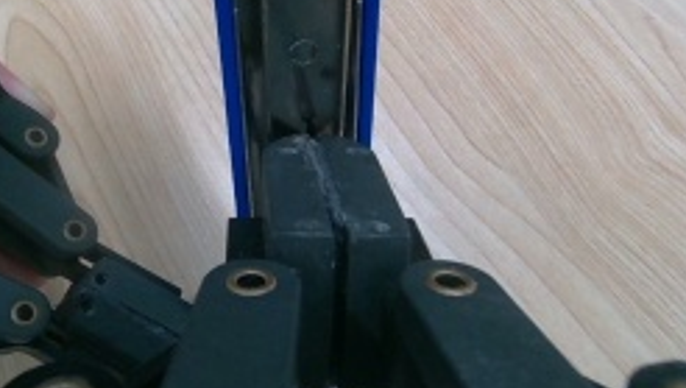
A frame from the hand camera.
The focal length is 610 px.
[request] If I drew a straight line from pixel [589, 333] to pixel [294, 221], how long would it be? Give it in centimetres.
[reply] roughly 13.2 cm
[request] Range to pixel [341, 266]? Give it in centimetres.
[reply] 8.0 cm, roughly.
[request] Measure pixel [564, 113] to pixel [341, 266], straight line. Give it in centimetres.
[reply] Roughly 16.7 cm.
[request] So how far away from us is pixel [561, 330] in this picture? Give it in centimetres.
[reply] Estimated at 18.3 cm.
[request] I'd like the distance from the camera to pixel [294, 221]. Give it in centimetres.
[reply] Estimated at 8.0 cm.
